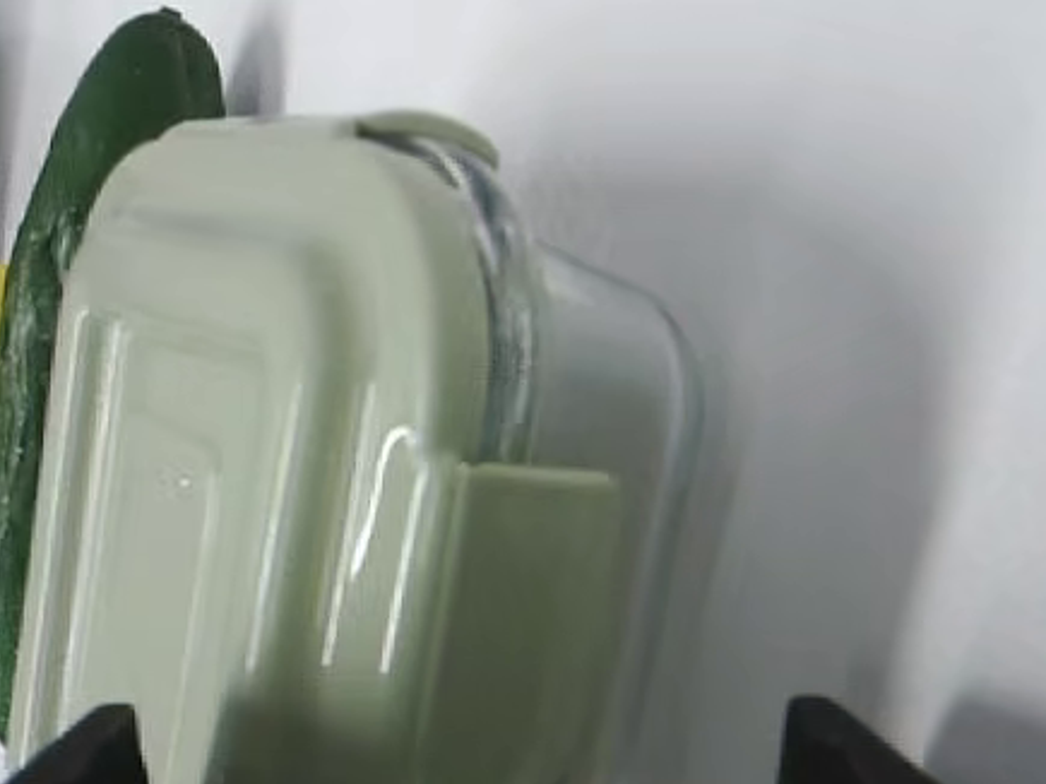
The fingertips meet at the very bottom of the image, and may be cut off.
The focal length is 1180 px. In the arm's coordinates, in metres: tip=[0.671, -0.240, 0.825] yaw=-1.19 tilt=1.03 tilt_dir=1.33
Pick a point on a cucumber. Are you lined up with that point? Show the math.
Cucumber: at (155, 78)
Spot straight below the gripper: (455, 781)
Error right in the image ≈ -0.131 m
Error up in the image ≈ 0.133 m
Image right, in the arm's axes = (cos(yaw), sin(yaw)) = (cos(-1.19), sin(-1.19)) = (0.372, -0.928)
Image up, in the arm's axes = (-sin(yaw), cos(yaw)) = (0.928, 0.372)
Move = error right × image right + error up × image up = -0.131 × (0.372, -0.928) + 0.133 × (0.928, 0.372) = (0.075, 0.171) m
Target = tip + move = (0.671, -0.240) + (0.075, 0.171) = (0.746, -0.069) m
Distance to move = √(0.075² + 0.171²) = 0.187 m
Lined up (within 0.02 m)? 0.187 ≥ 0.02, so no
